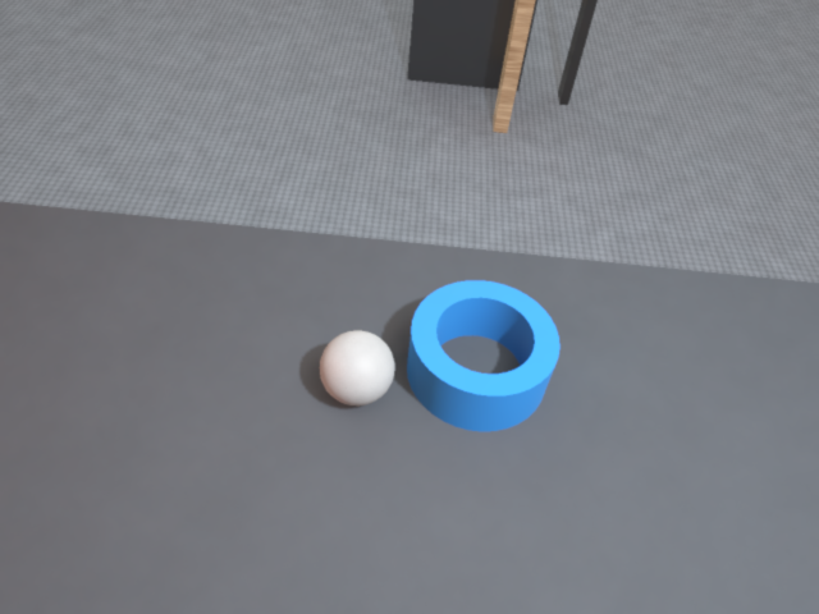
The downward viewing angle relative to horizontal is 48°.
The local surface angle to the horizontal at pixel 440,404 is 90°.
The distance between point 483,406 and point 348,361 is 10.3 centimeters.
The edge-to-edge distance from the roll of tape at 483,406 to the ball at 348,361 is 1.4 centimeters.
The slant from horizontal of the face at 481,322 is 90°.
